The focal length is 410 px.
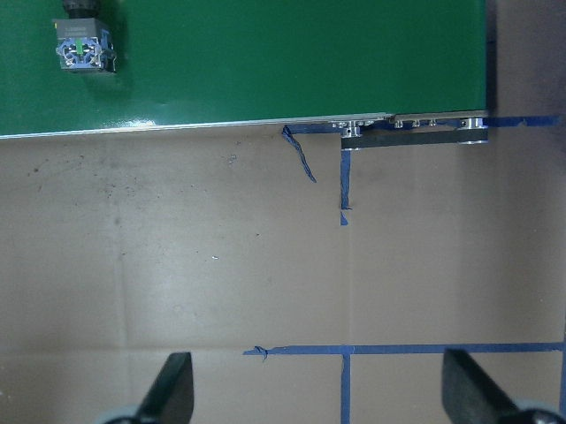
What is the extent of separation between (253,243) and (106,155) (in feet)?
0.599

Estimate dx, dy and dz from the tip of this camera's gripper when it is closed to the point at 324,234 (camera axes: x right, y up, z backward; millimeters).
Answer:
(28, 33, -278)

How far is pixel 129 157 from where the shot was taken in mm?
435

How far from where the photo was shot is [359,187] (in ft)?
1.410

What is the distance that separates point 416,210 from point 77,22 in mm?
360

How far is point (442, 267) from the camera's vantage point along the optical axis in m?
0.437

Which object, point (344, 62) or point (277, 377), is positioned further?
point (277, 377)

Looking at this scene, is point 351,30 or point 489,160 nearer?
point 351,30

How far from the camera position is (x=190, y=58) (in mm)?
353

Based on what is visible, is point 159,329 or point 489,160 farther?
point 159,329

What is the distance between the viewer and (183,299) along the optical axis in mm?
452

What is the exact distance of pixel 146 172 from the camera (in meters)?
0.436

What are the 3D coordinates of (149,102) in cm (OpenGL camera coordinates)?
(-12.2, 9.4, -35.9)

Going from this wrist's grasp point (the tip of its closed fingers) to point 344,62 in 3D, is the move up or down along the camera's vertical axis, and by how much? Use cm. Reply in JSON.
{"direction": "up", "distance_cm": 18.5}

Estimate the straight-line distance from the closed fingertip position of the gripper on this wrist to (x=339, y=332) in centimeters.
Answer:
30.3

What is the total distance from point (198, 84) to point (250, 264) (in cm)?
19.5

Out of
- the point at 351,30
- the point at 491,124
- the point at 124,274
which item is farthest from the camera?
the point at 124,274

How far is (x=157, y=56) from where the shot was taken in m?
0.355

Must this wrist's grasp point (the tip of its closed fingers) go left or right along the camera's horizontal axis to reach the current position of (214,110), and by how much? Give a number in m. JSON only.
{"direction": "left", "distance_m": 0.075}

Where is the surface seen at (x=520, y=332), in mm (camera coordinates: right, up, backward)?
(252, -134, -442)

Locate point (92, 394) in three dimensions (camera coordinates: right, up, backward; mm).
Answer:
(-226, -214, -470)

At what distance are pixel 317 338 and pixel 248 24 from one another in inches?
12.80

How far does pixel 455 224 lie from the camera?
431 millimetres

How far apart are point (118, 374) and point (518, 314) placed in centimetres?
45.0

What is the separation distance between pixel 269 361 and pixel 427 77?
1.096 feet

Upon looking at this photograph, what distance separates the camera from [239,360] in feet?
1.504

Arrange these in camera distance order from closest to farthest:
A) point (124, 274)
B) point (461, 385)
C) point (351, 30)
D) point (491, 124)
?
point (461, 385) < point (351, 30) < point (491, 124) < point (124, 274)
